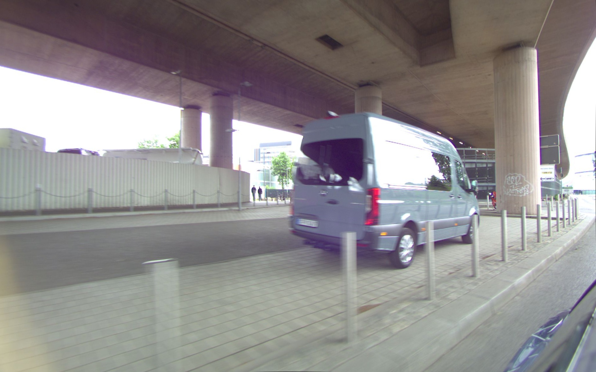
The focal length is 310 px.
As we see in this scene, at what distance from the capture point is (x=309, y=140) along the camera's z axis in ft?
19.0

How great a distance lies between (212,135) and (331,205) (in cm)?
2127

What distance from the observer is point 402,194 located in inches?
208

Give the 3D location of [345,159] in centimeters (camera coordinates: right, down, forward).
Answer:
(114, -49, 692)

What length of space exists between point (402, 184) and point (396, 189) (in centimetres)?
24

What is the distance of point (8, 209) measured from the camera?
12.7 meters

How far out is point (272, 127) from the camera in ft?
124

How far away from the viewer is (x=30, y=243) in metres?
6.65

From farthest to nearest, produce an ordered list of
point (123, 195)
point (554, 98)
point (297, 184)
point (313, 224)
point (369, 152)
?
1. point (554, 98)
2. point (123, 195)
3. point (297, 184)
4. point (313, 224)
5. point (369, 152)

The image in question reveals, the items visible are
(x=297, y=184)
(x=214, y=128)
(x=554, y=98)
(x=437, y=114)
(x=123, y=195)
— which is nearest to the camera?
(x=297, y=184)

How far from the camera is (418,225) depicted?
581 centimetres

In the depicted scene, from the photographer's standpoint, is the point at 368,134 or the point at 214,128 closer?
the point at 368,134

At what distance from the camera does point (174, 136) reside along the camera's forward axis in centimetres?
4997

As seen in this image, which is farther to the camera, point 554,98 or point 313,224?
point 554,98

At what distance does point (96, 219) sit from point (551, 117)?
54.5 metres

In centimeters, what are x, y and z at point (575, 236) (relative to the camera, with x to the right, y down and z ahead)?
(753, 140, 824)

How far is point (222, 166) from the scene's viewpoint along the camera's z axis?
24.7 meters

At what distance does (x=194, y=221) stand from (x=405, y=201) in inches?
306

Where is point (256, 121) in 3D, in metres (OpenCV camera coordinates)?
(-4.25, -6.65, 34.59)

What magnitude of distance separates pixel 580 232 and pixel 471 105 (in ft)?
74.9

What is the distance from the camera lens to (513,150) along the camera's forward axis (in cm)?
1630

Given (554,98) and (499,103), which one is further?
(554,98)

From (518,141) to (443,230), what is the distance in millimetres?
13251
